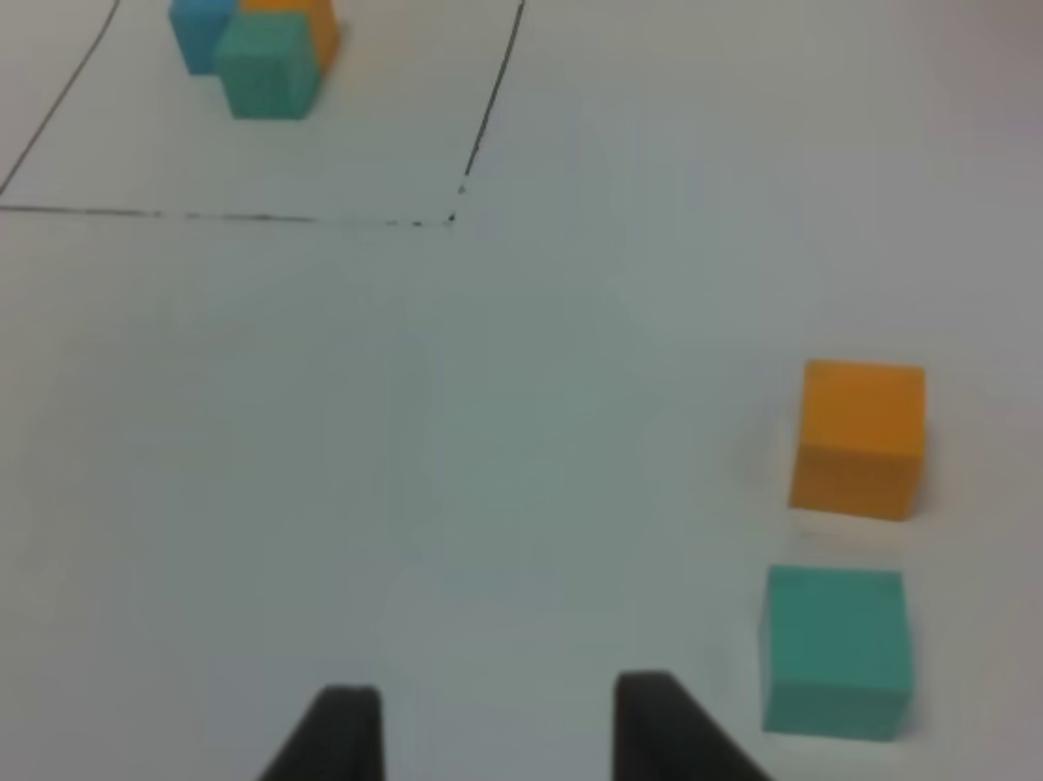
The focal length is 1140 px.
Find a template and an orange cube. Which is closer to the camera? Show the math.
Template: at (492, 114), depth ≈ 58.6 cm
Orange cube: at (858, 436), depth ≈ 38.9 cm
Depths: 38.9 < 58.6
Closer: orange cube
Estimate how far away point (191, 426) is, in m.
0.474
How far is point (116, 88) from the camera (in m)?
0.637
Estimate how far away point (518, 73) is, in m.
0.605
